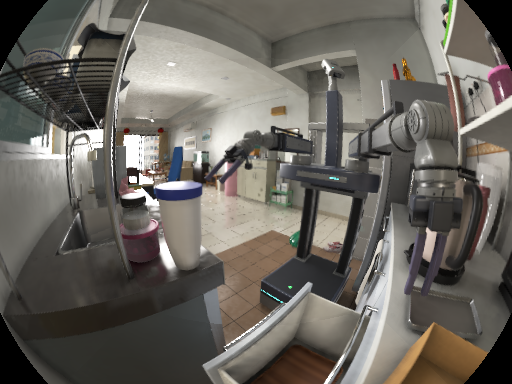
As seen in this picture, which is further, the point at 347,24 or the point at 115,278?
the point at 347,24

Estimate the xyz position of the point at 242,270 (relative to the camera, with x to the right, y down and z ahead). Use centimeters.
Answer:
(-12.8, 74.3, 149.6)

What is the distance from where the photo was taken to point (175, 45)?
60.81 inches

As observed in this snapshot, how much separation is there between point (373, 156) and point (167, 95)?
5462mm

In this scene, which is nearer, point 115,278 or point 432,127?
point 432,127

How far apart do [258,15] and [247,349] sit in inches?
107.50

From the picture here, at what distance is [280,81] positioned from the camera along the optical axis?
249.2 cm

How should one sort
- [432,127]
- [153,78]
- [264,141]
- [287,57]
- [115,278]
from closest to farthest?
1. [432,127]
2. [115,278]
3. [264,141]
4. [287,57]
5. [153,78]

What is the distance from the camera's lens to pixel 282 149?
76.1 cm

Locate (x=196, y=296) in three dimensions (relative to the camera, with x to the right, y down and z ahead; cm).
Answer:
(-12.9, 22.6, 30.5)

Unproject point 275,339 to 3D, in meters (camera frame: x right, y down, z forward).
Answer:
(0.050, 0.378, 0.320)

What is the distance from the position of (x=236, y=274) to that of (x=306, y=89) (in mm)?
3321

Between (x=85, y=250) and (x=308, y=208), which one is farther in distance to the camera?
(x=308, y=208)

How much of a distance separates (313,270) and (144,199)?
1188 millimetres

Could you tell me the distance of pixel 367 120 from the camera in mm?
1360

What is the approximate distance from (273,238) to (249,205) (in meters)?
1.531

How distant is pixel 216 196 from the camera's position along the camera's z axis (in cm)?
427.9

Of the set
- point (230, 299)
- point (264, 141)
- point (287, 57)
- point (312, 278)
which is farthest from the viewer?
point (287, 57)

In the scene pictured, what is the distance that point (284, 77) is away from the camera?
2319 mm

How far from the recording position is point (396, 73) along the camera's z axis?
0.672m

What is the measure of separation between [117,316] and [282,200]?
3317 millimetres

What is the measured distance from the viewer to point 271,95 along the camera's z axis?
11.562 feet

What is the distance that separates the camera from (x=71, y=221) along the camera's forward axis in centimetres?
38.1
